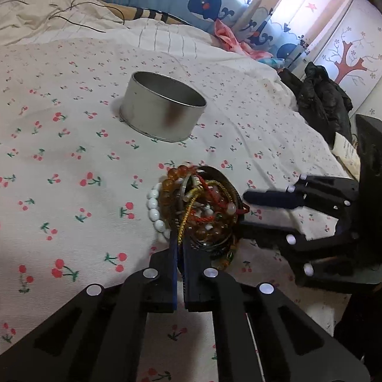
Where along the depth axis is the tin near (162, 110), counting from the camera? 16.8 centimeters.
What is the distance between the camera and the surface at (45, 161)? 11.9 centimeters.
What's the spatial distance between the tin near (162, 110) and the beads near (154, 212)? 10.1 centimeters.
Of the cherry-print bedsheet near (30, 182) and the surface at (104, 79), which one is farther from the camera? The surface at (104, 79).
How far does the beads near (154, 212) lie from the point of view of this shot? 14.3 centimeters.
